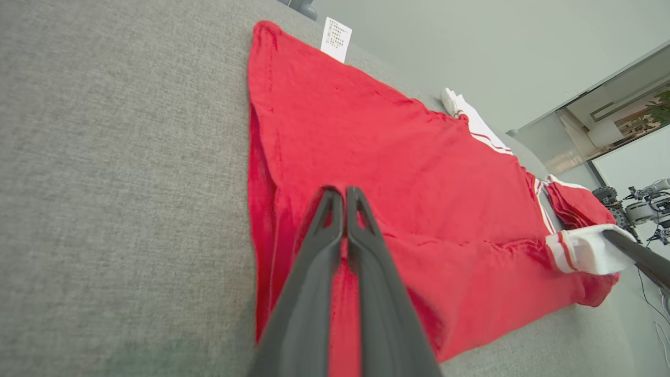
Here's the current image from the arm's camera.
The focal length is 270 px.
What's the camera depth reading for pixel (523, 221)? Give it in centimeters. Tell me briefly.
Roughly 32.5 centimetres.
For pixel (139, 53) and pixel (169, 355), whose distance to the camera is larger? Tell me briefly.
Looks like pixel (139, 53).
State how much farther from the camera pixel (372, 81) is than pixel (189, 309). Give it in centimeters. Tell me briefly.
15.1 centimetres more distance.
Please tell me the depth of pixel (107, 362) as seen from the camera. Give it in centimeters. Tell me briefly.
9.2 centimetres from the camera.
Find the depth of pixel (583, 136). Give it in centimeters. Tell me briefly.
339.6 centimetres from the camera.
